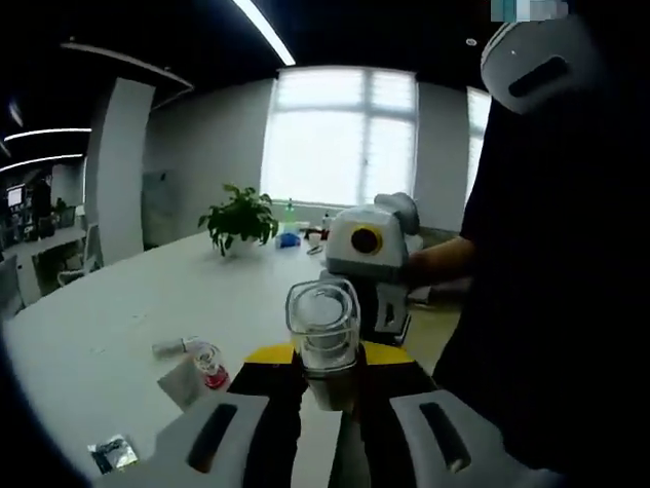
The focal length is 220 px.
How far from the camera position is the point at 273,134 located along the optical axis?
238.4 cm

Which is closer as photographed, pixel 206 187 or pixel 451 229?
pixel 451 229

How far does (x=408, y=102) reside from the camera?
204.0cm

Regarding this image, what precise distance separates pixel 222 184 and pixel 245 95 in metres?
1.285

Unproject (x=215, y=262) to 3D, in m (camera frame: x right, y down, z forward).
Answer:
(-0.530, 0.089, 0.953)

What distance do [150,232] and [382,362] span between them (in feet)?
13.801

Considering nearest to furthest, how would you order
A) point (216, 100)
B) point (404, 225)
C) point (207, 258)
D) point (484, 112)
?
point (404, 225)
point (207, 258)
point (484, 112)
point (216, 100)

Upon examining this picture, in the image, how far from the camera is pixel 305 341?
9.8 cm

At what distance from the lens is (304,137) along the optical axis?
234.4cm

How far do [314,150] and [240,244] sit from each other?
176.5cm

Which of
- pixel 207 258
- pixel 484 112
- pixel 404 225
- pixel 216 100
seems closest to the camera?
pixel 404 225

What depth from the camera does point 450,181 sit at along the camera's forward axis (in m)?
2.129

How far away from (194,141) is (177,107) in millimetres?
943

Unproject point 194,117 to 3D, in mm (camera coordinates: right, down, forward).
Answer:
(-1987, -1909, 2448)

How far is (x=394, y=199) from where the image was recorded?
20.9cm

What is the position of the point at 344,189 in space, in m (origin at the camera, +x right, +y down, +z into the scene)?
(0.220, -0.618, 2.415)

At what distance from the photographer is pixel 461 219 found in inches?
86.47

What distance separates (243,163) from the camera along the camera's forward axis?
2.487 meters

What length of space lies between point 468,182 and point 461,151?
1.236 ft

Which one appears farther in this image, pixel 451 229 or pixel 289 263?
pixel 451 229

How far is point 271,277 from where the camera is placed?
2.815ft

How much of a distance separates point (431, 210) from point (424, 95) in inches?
55.85

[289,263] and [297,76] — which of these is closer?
[289,263]
